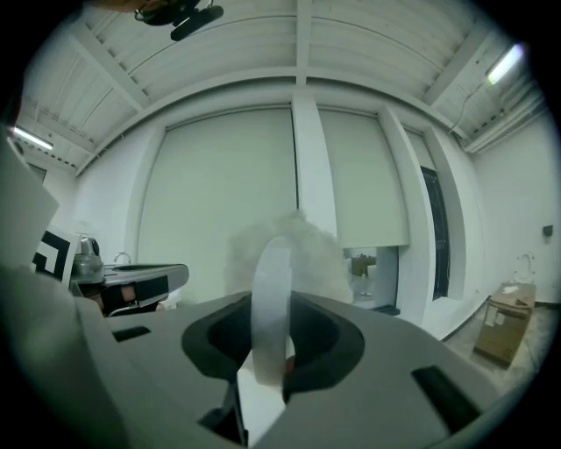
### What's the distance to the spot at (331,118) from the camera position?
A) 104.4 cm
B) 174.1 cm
A

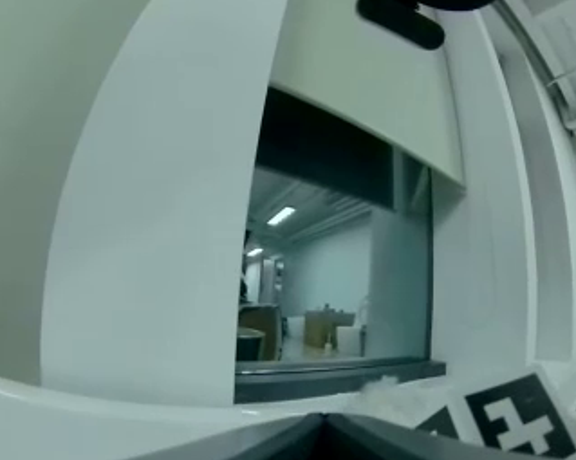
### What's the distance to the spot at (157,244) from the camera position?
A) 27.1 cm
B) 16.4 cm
A

